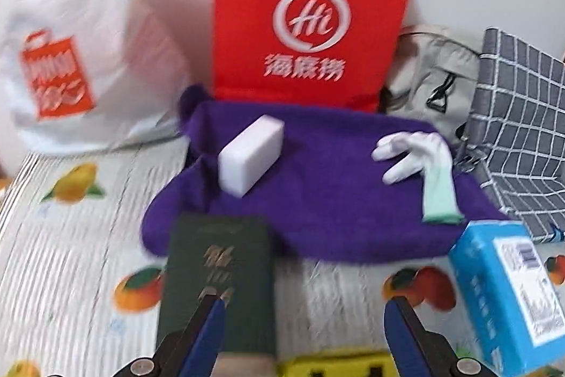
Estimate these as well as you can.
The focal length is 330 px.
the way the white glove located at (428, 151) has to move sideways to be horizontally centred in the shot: left.
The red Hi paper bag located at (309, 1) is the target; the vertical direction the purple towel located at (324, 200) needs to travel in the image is up.
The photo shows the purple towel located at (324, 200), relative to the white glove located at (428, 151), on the left.
